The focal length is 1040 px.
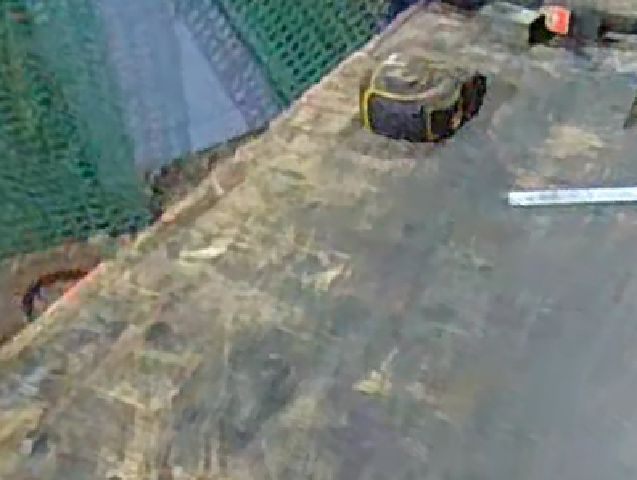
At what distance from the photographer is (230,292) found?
673 mm

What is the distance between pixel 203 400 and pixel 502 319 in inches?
7.13

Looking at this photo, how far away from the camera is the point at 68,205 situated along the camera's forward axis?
223.2cm

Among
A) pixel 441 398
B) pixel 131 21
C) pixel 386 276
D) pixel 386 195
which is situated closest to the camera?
pixel 441 398

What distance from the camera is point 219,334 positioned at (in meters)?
0.64

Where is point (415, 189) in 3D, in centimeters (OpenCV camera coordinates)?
(6.9, -3.6, 73.4)

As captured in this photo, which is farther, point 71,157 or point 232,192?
point 71,157

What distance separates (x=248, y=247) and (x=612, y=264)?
0.24 m

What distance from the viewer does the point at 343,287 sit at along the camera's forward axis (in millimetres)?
662

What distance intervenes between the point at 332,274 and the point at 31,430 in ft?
0.66

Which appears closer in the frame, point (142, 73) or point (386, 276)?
point (386, 276)

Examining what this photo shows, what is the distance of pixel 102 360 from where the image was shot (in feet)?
2.08

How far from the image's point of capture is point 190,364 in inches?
24.54

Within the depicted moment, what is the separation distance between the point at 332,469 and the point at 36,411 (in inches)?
6.96

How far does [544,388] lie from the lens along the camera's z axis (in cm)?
57.2

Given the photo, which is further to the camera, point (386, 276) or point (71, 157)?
point (71, 157)

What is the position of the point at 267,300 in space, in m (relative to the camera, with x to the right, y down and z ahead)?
(-0.031, 0.038, 0.660)

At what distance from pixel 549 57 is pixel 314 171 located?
9.33 inches

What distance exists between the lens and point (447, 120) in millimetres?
776

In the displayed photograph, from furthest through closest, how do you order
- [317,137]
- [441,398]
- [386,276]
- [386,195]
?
[317,137] → [386,195] → [386,276] → [441,398]

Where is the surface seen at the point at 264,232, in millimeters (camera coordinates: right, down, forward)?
(-35, -4, 720)

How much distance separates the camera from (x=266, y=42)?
2.27 m

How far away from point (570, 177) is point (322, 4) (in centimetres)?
161.1
